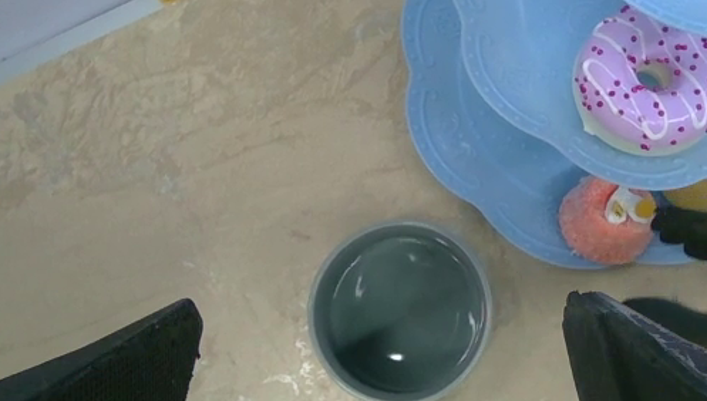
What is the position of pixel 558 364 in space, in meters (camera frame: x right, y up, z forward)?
(0.124, -0.100, 0.358)

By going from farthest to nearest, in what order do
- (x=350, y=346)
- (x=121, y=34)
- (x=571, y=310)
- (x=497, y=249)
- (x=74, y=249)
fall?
1. (x=121, y=34)
2. (x=74, y=249)
3. (x=497, y=249)
4. (x=350, y=346)
5. (x=571, y=310)

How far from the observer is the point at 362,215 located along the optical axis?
1.287ft

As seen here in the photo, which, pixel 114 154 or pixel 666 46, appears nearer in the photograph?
pixel 666 46

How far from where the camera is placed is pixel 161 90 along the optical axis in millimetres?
429

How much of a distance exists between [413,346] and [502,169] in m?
0.122

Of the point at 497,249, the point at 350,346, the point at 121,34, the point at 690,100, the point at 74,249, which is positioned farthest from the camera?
the point at 121,34

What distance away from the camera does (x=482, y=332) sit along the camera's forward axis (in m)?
0.287

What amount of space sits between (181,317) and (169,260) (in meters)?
0.276

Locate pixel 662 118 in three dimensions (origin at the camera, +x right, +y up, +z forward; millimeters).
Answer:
(130, 35, 245)

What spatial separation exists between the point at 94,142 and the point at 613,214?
335 mm

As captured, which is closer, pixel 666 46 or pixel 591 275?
pixel 666 46

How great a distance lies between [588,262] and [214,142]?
0.822ft

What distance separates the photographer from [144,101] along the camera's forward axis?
0.428 meters

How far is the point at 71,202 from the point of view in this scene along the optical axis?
42.0cm

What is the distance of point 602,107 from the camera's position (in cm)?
25.4

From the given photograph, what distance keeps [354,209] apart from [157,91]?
15.8cm

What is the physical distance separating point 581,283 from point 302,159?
194mm

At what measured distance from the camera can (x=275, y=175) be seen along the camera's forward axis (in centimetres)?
40.5

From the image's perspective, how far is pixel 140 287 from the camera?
1.320 ft

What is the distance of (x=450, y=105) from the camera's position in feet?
1.274

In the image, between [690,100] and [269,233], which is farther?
[269,233]

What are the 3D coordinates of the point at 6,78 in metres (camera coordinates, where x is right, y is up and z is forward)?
(-0.238, 0.084, 0.450)
